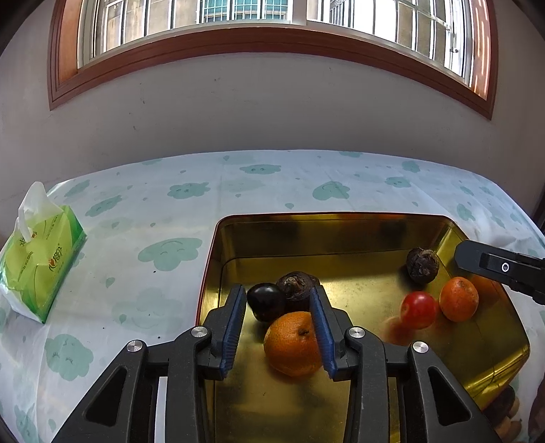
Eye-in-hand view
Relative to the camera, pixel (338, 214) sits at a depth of 17.5 cm.
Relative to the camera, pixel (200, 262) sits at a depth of 19.2 cm.
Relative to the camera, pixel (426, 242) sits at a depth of 19.9 cm.
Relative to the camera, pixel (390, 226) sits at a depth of 18.5 cm.
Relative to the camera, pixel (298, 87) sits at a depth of 44.9 cm.
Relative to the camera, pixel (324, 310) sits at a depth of 9.0 cm.
